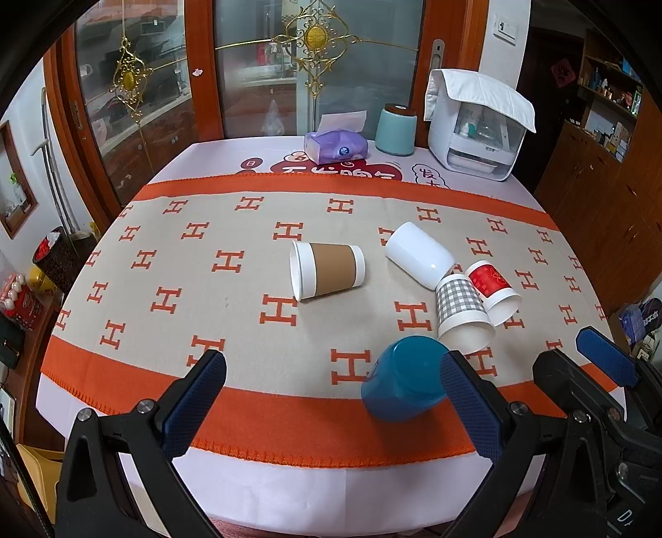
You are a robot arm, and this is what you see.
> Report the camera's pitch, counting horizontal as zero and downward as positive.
~49°.
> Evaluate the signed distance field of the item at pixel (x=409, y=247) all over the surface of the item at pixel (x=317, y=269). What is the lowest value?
~0.050 m.
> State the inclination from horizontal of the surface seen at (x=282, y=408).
~0°.
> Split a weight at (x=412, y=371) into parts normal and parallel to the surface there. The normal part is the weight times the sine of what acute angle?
~86°.
